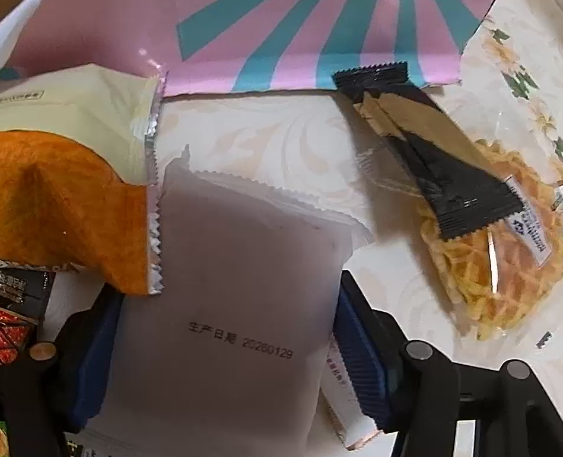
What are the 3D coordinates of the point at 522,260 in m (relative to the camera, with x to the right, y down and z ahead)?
(0.104, 0.017, 0.130)

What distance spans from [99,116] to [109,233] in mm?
41

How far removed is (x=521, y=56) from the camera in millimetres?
210

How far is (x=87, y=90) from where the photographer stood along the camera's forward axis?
4.10 inches

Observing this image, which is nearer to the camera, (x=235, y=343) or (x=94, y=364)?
(x=94, y=364)

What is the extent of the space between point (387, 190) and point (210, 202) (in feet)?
0.289

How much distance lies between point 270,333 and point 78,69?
113 mm

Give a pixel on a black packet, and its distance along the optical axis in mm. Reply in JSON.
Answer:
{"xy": [423, 149], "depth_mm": 126}

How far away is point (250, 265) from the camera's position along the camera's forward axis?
10.0 centimetres

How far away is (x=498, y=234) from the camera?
131 millimetres

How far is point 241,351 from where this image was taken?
92 mm

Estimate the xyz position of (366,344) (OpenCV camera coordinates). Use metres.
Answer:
(0.021, 0.028, 0.083)

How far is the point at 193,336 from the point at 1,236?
2.69 inches

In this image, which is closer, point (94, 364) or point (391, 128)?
point (94, 364)

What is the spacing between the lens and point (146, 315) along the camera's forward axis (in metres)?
0.091

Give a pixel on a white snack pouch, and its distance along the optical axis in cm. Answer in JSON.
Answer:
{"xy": [228, 315], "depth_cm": 9.5}

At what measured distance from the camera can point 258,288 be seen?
0.099 metres

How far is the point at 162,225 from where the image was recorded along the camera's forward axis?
0.100 meters

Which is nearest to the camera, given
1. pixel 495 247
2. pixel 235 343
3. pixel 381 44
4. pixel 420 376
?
pixel 420 376
